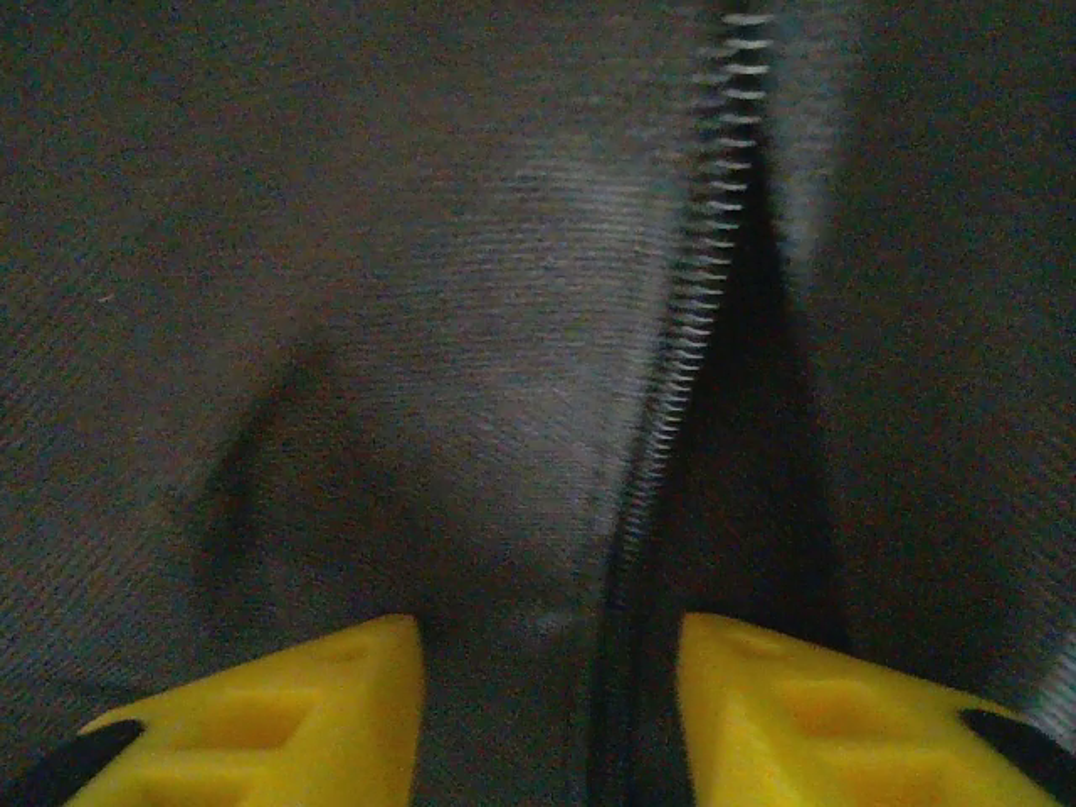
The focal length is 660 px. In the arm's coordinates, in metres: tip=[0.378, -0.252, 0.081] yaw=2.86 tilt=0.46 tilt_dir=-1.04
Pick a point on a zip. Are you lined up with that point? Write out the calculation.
Zip: pixel (690, 337)
Spot straight below the gripper: (567, 620)
Error right in the picture ≈ 0.018 m
Error up in the picture ≈ 0.043 m
Picture right, in the arm's axes = (cos(yaw), sin(yaw)) = (cos(2.86), sin(2.86)) = (-0.961, 0.278)
Picture up, in the arm's axes = (-sin(yaw), cos(yaw)) = (-0.278, -0.961)
Move = error right × picture right + error up × picture up = 0.018 × (-0.961, 0.278) + 0.043 × (-0.278, -0.961) = (-0.029, -0.036) m
New position = tip + move = (0.378, -0.252) + (-0.029, -0.036) = (0.349, -0.288) m
Distance to move = √((-0.029)² + (-0.036)²) = 0.046 m
Lined up (within 0.02 m)? 0.046 ≥ 0.02, so no
